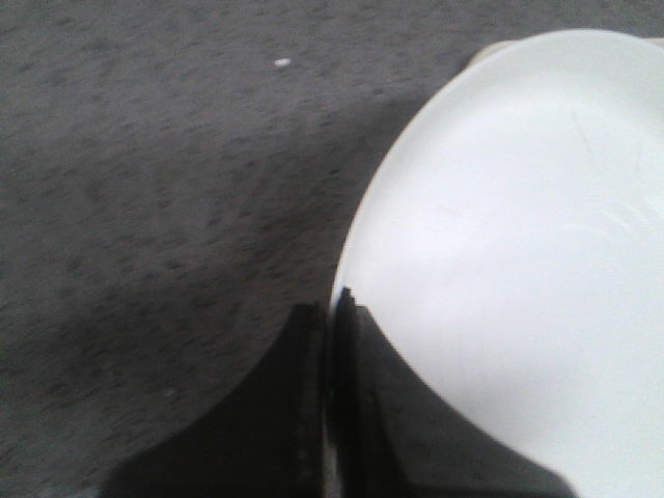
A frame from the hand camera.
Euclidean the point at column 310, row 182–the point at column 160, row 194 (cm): 6.4
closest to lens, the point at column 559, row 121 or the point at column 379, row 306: point at column 379, row 306
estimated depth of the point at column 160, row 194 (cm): 20.6
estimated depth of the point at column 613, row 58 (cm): 17.4
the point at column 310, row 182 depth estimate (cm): 22.8
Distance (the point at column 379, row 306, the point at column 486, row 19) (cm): 19.9
